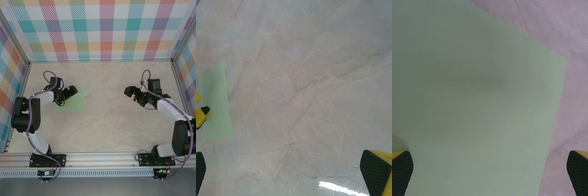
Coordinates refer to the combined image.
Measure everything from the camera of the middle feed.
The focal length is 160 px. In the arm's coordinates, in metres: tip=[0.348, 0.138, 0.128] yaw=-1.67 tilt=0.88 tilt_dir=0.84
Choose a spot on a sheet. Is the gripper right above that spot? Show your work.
Sheet: pixel (216, 104)
Going straight down, the gripper lands at: (357, 130)
Gap right in the picture ≈ -0.367 m
Gap up in the picture ≈ 0.027 m
Picture right, in the arm's axes = (cos(yaw), sin(yaw)) = (cos(-1.67), sin(-1.67)) = (-0.099, -0.995)
Picture up, in the arm's axes = (-sin(yaw), cos(yaw)) = (0.995, -0.099)
Move = gap right × picture right + gap up × picture up = -0.367 × (-0.099, -0.995) + 0.027 × (0.995, -0.099) = (0.063, 0.362) m
Goal = tip + move = (0.348, 0.138) + (0.063, 0.362) = (0.411, 0.500) m
Distance to move = √(0.063² + 0.362²) = 0.367 m
Lined up (within 0.02 m)? 0.367 ≥ 0.02, so no
